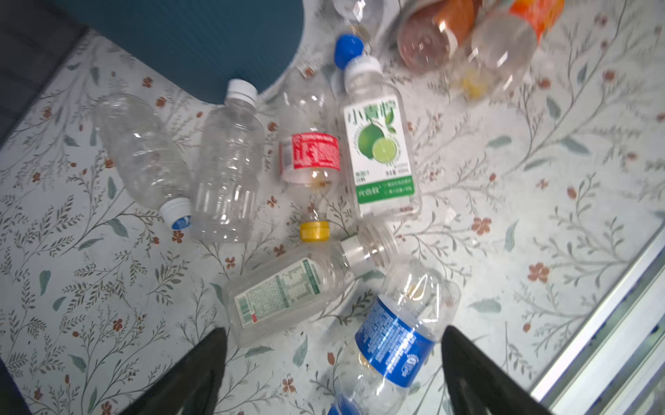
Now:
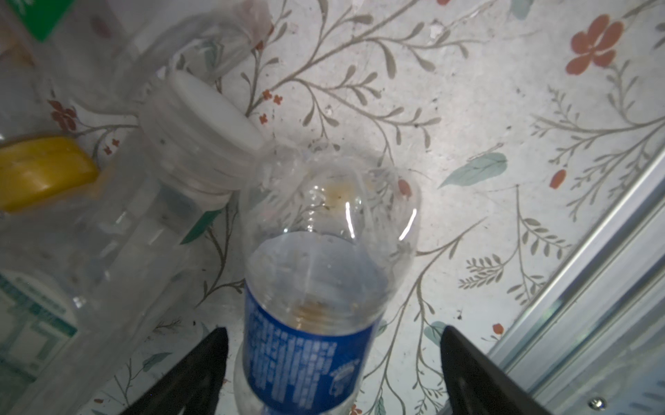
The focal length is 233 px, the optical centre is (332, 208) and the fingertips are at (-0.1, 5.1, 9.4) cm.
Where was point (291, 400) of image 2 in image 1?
[385, 362]
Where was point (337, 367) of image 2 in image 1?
[411, 353]
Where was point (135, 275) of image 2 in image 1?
[341, 282]
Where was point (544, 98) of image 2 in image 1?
[518, 285]
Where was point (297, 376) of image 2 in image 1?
[393, 348]
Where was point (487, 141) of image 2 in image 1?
[492, 294]
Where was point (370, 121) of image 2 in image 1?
[440, 263]
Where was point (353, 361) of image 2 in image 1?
[417, 357]
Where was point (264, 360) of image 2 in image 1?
[379, 336]
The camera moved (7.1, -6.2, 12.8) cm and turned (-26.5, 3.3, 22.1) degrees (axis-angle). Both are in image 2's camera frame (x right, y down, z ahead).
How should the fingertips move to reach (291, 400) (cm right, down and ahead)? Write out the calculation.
In image 1: (385, 362)
Lens distortion: small
With the camera's turn undone = (385, 362) rotated by (26.5, -3.3, -22.1) degrees = (391, 215)
Disparity in y = 215 - 400 = -185 px
Pixels from centre = 215 - 208 = 7 px
Depth = (focal length * move down - pixels from centre * move ahead) / disparity = (233 * (-6.2) - 7 * 12.8) / (-185) = (-1444.6 - 89.6) / (-185) = -1534.2 / (-185) = 8.3 cm
Right of the camera: about -1.5 cm
Down from the camera: about 6.4 cm
Offset = (right, down, depth) - fingertips = (-1.5, 6.4, 8.3) - (-0.1, 5.1, 9.4) = (-1.4, 1.3, -1.1) cm
Between the fingers? yes
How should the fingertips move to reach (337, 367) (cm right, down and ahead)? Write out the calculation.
In image 1: (411, 353)
Lens distortion: small
With the camera's turn undone = (411, 353) rotated by (26.5, -3.3, -22.1) degrees = (410, 200)
Disparity in y = 200 - 367 = -167 px
Pixels from centre = 200 - 208 = -8 px
Depth = (focal length * move down - pixels from centre * move ahead) / disparity = (233 * (-6.2) - (-8) * 12.8) / (-167) = (-1444.6 - (-102.4)) / (-167) = -1342.2 / (-167) = 8.0 cm
Right of the camera: about 0.2 cm
Down from the camera: about 5.1 cm
Offset = (right, down, depth) - fingertips = (0.2, 5.1, 8.0) - (-0.1, 5.1, 9.4) = (0.3, 0.0, -1.4) cm
Between the fingers? yes
